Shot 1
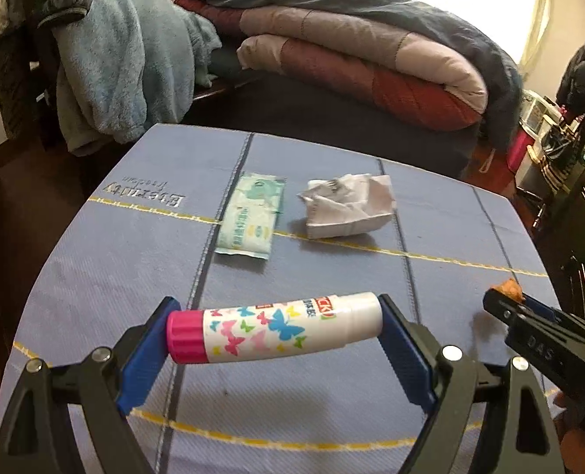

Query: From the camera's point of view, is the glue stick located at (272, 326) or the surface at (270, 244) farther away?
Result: surface at (270, 244)
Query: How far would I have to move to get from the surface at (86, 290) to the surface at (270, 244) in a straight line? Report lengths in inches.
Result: 5.8
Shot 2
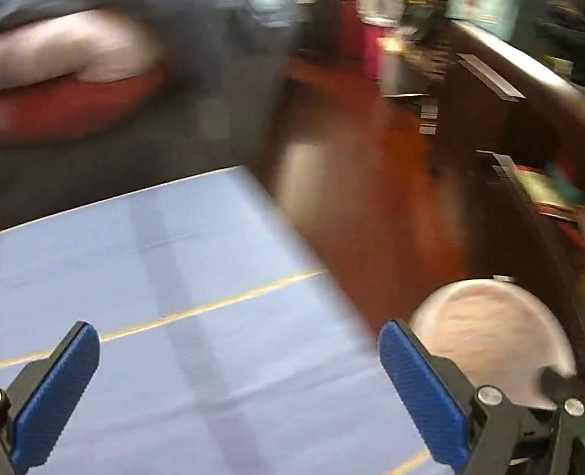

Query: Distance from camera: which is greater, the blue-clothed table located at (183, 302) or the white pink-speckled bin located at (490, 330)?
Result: white pink-speckled bin
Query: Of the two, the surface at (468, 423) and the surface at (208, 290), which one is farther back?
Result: surface at (208, 290)
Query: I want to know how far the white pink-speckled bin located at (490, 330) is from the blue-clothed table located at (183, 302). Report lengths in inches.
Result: 15.9
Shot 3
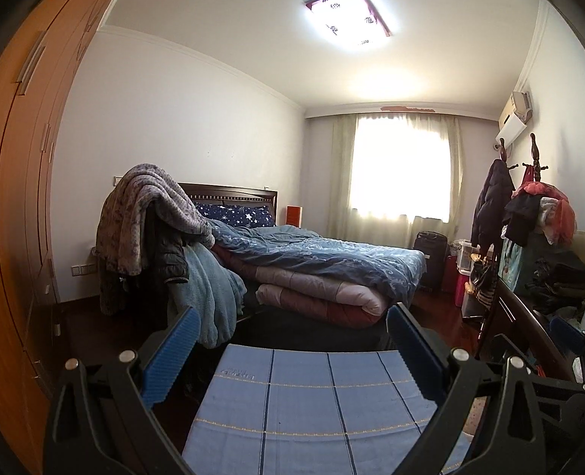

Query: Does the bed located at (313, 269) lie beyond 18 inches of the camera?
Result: yes
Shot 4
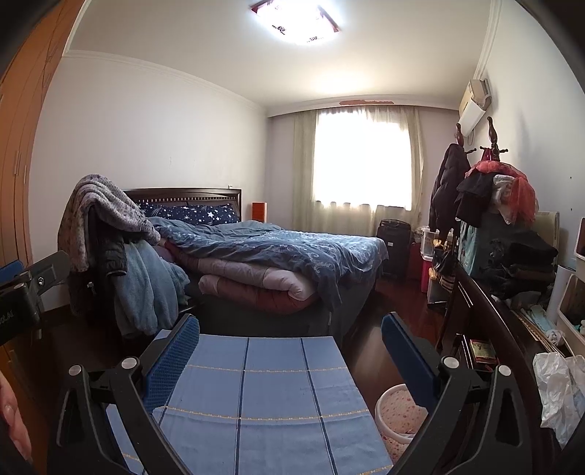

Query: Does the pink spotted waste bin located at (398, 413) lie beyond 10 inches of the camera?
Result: yes
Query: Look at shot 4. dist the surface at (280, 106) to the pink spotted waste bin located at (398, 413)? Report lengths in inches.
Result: 165.7
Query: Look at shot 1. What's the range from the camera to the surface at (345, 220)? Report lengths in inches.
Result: 8.2
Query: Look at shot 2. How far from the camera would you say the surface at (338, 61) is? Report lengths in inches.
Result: 93.4
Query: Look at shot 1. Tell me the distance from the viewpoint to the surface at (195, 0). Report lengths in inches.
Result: 21.9
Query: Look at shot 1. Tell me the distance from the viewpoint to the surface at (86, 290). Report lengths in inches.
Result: 6.1
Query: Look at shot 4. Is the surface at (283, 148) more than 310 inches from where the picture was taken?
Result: no
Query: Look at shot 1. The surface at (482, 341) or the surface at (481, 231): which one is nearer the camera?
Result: surface at (482, 341)
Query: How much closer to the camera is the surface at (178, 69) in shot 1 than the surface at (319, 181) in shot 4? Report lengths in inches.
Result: 115.5
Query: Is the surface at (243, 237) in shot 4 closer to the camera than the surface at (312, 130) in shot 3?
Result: yes
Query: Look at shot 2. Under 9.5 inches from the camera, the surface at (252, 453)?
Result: yes
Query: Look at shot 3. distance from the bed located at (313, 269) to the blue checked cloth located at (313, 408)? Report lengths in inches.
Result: 22.2
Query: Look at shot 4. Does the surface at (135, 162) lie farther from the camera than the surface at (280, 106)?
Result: no
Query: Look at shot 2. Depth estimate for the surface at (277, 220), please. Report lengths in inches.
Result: 12.1
